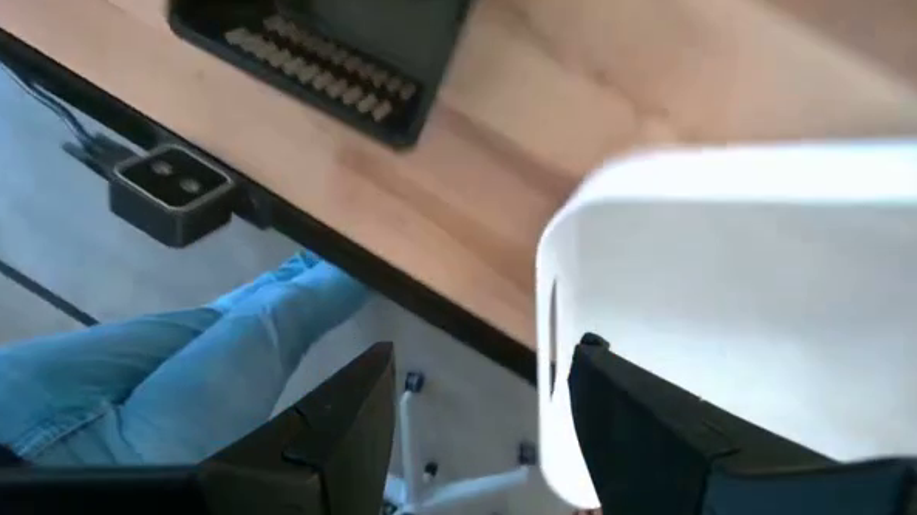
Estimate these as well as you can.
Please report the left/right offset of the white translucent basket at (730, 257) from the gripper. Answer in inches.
Right 4.6in

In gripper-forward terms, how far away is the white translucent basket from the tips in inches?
About 4.5in

